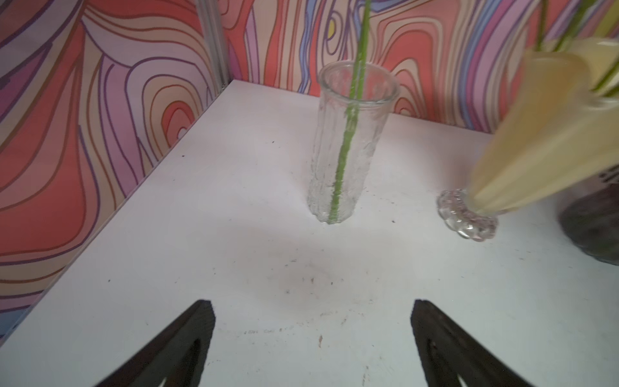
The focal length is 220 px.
The z-distance from the camera to the surface at 240,29 is fifty centimetres.
The z-distance from the camera to the surface at 456,241 is thirty-three centimetres.
The z-distance from the camera to the surface at 145,334 is twenty-four centimetres.
The z-distance from the camera to the surface at 148,169 is forty-two centimetres.
The z-distance from the camera to the surface at 240,16 is forty-eight centimetres.
